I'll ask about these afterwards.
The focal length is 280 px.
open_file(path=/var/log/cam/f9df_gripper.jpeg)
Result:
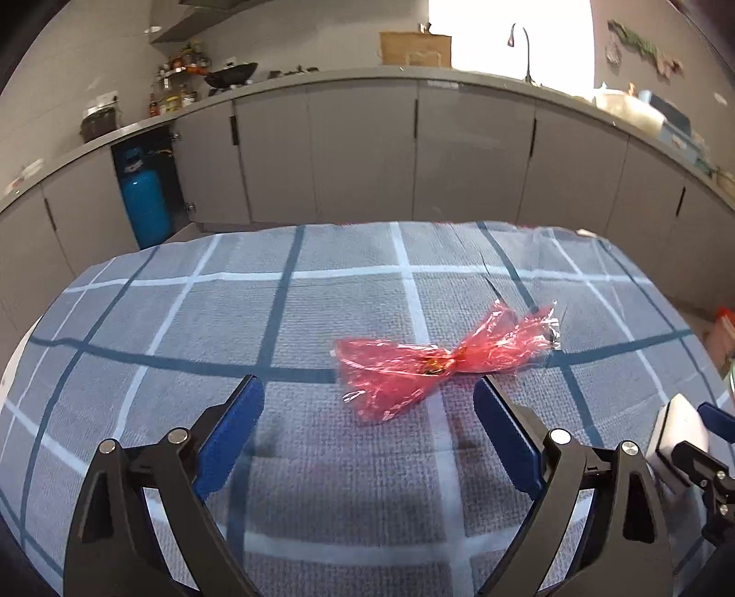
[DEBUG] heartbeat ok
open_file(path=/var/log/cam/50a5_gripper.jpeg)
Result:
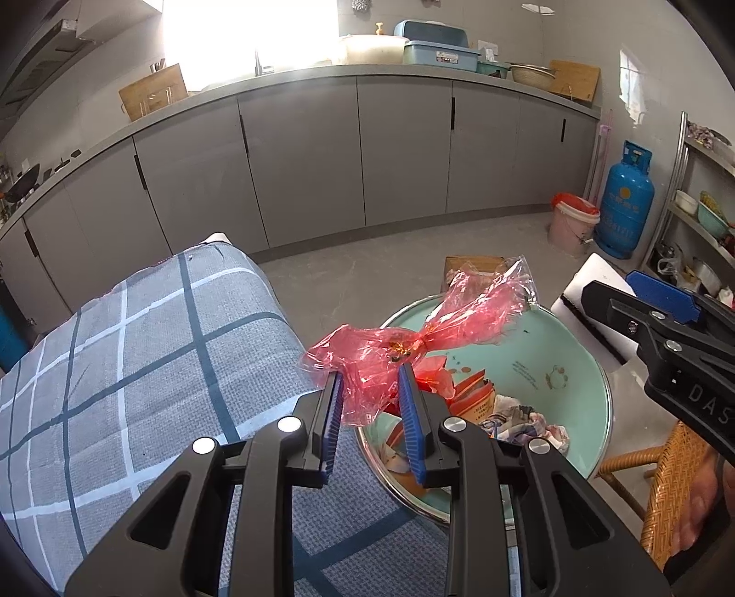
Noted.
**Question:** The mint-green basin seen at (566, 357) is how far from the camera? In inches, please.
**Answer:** 8.8

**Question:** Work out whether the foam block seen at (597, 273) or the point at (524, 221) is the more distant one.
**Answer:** point at (524, 221)

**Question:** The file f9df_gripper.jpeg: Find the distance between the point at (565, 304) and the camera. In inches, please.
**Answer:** 8.3

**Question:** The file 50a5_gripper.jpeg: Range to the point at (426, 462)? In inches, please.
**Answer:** 2.5

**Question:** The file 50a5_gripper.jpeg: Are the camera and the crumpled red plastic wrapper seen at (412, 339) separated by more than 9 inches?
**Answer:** no

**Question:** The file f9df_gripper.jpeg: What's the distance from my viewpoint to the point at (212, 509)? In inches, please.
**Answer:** 3.9

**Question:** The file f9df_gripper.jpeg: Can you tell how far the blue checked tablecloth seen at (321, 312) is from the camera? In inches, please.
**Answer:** 8.2

